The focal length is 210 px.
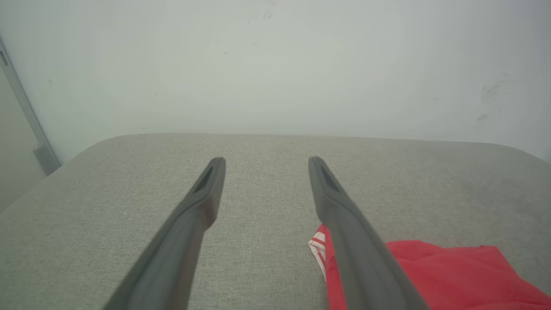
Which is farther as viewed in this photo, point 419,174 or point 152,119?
point 152,119

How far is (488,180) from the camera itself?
370mm

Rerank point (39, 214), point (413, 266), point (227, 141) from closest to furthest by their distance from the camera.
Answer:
point (413, 266) → point (39, 214) → point (227, 141)

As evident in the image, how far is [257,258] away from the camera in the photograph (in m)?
0.229

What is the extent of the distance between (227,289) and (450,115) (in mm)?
824

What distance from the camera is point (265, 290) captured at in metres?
0.201

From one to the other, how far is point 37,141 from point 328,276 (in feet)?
3.099

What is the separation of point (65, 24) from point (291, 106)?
24.80 inches

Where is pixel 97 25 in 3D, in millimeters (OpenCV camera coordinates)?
(-449, -309, 522)

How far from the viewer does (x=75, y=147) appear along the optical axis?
27.30 inches

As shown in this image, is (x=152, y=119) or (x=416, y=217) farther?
(x=152, y=119)

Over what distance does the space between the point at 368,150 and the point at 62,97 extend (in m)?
0.862

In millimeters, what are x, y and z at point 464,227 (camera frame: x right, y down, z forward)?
(256, 108, 275)

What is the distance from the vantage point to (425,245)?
23.6cm

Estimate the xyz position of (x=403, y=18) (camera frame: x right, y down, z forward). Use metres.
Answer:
(0.336, -0.334, 0.541)

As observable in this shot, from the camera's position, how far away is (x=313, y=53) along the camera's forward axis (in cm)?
57.4

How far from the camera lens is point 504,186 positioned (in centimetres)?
35.5

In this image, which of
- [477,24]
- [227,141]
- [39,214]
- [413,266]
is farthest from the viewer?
[477,24]

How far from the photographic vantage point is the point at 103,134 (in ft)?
2.207

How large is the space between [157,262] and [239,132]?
24.97 inches

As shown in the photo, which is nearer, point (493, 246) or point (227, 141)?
point (493, 246)

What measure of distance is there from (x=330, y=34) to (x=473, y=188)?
0.459 m

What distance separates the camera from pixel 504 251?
0.242 metres
